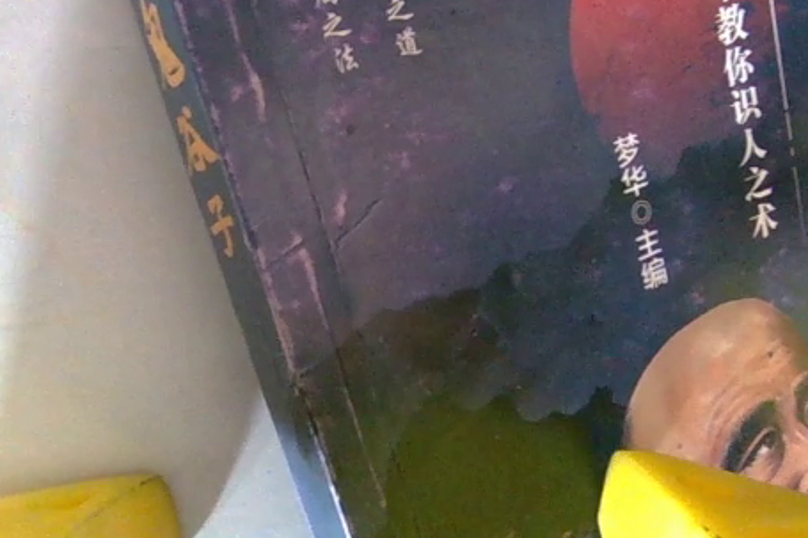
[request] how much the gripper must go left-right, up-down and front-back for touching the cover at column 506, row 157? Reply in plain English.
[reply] 15 mm to the right, 44 mm up and 9 mm forward, gripper frame.
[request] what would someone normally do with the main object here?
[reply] read it
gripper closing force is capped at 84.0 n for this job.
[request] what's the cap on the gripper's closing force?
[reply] the closing force is capped at 84.0 n.
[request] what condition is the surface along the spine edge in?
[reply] it's worn, with creases and pale scuff marks running along it.
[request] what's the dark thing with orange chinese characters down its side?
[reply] it's a worn paperback book.
